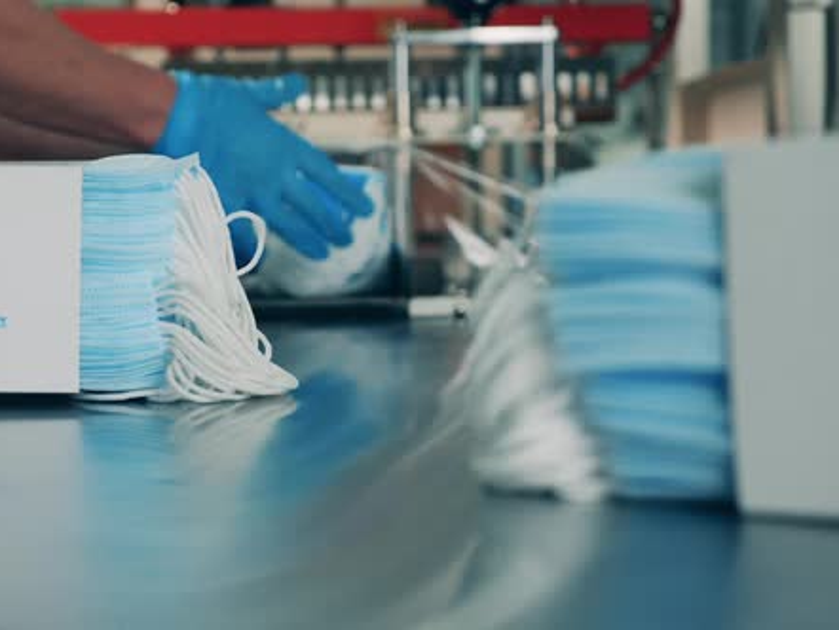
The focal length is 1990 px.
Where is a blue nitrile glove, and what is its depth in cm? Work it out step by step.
Position in the image: (262, 162)
Edge pixels: (173, 74), (348, 243)
Span in pixels = sqrt((348 - 173)**2 + (243 - 74)**2) = 243 px
Actual span ~ 13.7 cm
Depth = focal length * actual span / span in pixels = 1990 * 13.7 / 243 = 112.2 cm
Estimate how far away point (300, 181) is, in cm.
113.4
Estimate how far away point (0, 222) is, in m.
0.796
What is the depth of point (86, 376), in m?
0.802
